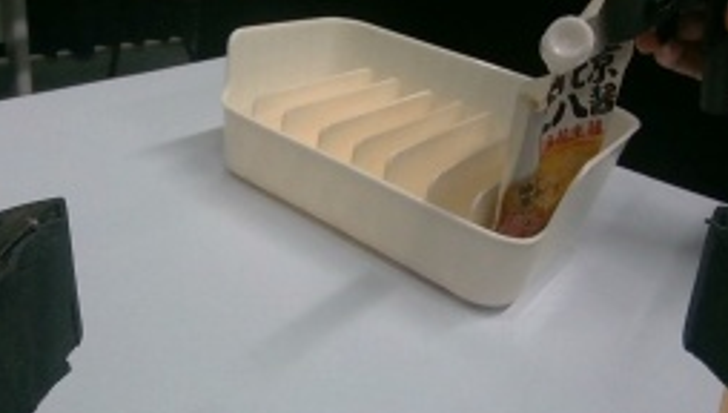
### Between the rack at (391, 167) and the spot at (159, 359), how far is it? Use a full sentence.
The real-world distance between the spot at (159, 359) and the rack at (391, 167) is approximately 15.7 centimetres.

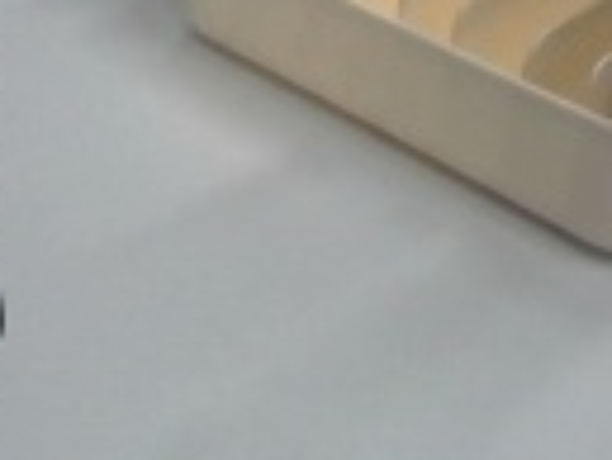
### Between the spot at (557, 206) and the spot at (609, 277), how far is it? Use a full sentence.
The real-world distance between the spot at (609, 277) and the spot at (557, 206) is approximately 2.8 centimetres.

